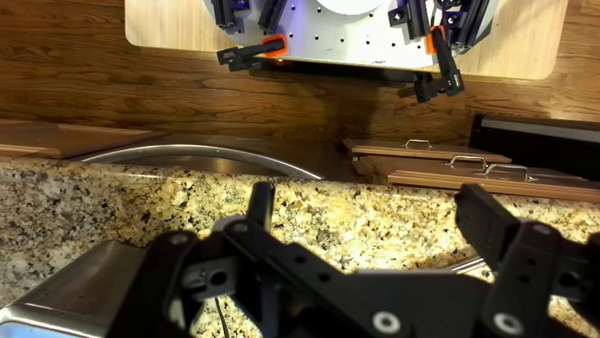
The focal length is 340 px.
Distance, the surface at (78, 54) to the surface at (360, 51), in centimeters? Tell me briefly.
Close to 146.3 centimetres.
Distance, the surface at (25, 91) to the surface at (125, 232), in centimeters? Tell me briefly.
Close to 144.5 centimetres.
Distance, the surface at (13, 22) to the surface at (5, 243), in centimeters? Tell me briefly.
Close to 142.2 centimetres.
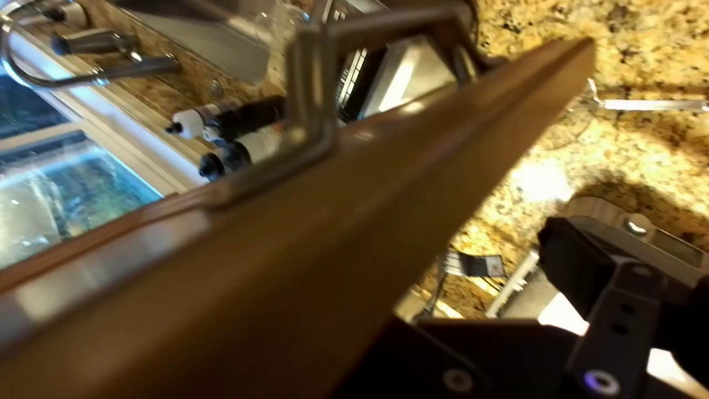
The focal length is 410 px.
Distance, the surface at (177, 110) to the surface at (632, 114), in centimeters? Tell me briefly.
Close to 105.7 centimetres.
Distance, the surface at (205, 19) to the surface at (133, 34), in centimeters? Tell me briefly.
Close to 21.4 centimetres.
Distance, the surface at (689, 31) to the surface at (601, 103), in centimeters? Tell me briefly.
Close to 12.6 centimetres.
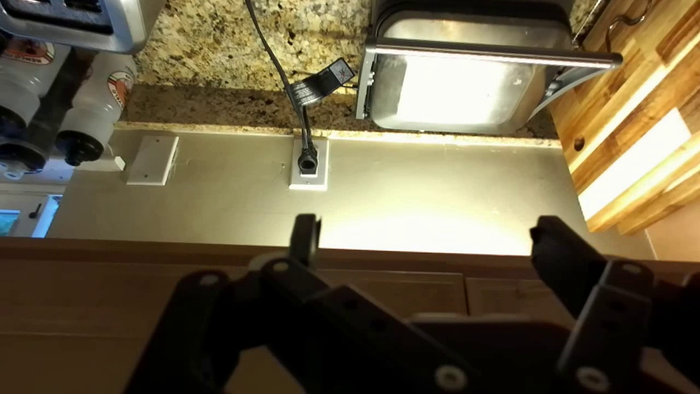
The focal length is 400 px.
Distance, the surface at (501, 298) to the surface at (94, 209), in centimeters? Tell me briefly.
Close to 72.3 centimetres.
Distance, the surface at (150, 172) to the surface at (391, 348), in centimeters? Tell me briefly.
Close to 80.5 centimetres.
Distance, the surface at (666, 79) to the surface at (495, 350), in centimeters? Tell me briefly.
Close to 59.4 centimetres.
